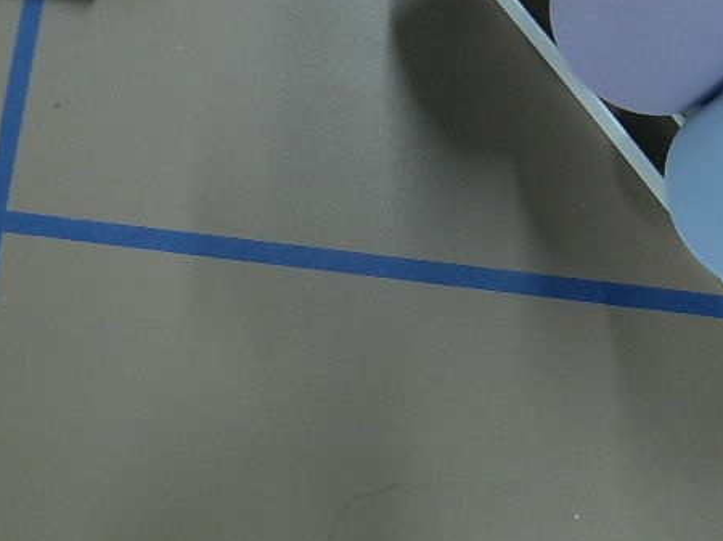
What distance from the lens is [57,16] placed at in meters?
0.352

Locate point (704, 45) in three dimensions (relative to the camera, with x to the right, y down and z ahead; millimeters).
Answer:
(111, -73, 243)

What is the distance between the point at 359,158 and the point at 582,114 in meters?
0.103

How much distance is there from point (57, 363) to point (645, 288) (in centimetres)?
26.4

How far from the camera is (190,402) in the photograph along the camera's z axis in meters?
0.327

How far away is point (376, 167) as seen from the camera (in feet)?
1.110

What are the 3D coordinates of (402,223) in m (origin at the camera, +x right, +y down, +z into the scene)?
(0.018, -0.021, 0.335)

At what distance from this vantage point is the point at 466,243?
333 millimetres

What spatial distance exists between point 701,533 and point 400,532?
0.421 feet

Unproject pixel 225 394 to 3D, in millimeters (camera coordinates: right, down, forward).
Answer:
(-60, 55, 327)

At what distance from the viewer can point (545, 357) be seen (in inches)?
12.81

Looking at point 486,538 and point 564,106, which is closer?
point 486,538

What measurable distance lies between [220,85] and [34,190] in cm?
9.8

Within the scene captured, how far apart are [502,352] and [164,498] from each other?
162 mm

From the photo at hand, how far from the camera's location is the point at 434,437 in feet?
1.057

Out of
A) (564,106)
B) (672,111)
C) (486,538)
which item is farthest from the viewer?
(564,106)

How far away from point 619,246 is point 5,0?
1.007 ft

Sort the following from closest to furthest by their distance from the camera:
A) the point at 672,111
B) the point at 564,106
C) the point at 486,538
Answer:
1. the point at 672,111
2. the point at 486,538
3. the point at 564,106

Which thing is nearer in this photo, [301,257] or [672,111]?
[672,111]

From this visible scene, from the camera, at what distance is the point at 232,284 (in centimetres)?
33.3

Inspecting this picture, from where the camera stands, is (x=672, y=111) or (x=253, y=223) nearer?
(x=672, y=111)

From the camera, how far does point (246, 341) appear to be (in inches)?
12.99

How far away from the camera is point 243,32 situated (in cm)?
34.8
